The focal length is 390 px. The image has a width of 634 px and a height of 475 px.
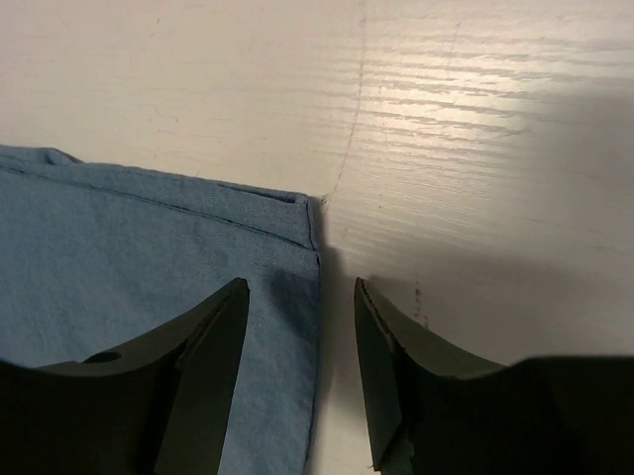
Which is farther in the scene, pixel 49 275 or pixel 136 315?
pixel 49 275

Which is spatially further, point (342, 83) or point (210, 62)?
point (210, 62)

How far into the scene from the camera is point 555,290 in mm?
121

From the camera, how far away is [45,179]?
237 mm

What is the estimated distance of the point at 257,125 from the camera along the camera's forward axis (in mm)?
159

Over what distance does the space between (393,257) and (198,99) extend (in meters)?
0.110

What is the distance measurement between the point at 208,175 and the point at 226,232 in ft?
0.090

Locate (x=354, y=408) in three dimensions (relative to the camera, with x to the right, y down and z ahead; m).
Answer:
(0.016, 0.072, 0.168)

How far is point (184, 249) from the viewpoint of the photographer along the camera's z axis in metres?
0.192

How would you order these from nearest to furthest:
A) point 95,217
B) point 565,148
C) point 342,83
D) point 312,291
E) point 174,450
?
point 174,450, point 565,148, point 342,83, point 312,291, point 95,217

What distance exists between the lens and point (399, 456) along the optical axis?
2.92 inches

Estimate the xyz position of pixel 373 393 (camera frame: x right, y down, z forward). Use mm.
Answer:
(15, 39, 101)

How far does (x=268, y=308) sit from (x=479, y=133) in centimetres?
11.1

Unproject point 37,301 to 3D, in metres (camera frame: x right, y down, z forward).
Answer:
(-0.204, 0.042, 0.279)

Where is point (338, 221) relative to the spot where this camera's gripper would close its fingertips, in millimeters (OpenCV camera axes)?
(14, -25, 2)

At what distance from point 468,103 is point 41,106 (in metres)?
0.242

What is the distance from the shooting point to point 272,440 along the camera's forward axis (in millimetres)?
191

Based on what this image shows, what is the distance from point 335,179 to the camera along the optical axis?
14.8cm

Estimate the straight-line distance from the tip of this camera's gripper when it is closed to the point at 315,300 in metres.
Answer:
0.014

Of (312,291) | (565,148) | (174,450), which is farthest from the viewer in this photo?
(312,291)

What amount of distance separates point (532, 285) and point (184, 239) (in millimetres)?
151

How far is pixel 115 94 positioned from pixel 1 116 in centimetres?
11.8

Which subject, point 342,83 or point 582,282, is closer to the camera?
point 582,282

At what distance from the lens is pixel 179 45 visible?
169 millimetres

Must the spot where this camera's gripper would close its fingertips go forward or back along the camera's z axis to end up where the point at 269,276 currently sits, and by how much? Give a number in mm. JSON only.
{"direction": "forward", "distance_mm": 21}

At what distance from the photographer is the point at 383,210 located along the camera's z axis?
5.58 inches

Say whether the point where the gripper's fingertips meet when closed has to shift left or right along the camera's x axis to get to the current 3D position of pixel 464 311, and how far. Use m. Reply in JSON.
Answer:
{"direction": "right", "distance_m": 0.058}
